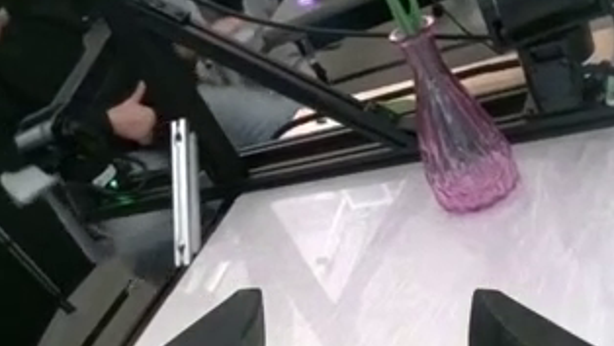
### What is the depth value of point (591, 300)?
About 14.6 in

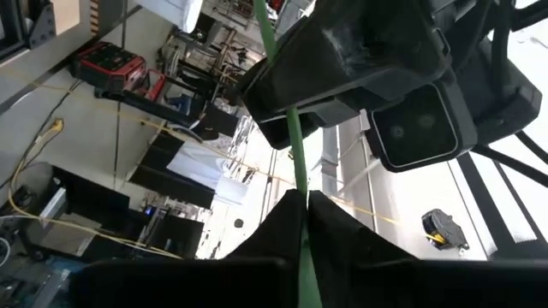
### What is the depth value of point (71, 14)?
About 20.6 in

